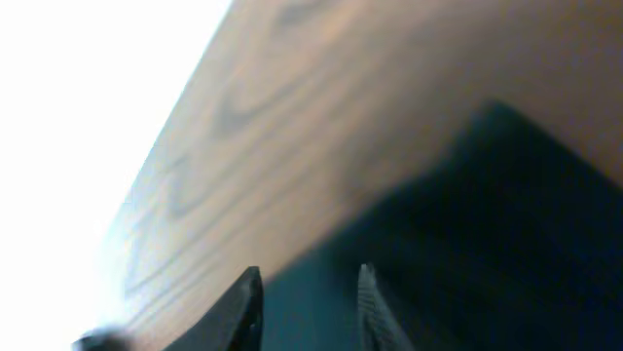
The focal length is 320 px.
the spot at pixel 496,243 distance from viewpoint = 90 mm
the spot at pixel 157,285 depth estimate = 267 mm
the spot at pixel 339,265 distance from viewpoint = 131 mm
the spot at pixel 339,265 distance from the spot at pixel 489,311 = 57 mm
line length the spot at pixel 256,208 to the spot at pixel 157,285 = 154 mm
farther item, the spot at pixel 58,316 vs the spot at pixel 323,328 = the spot at pixel 58,316
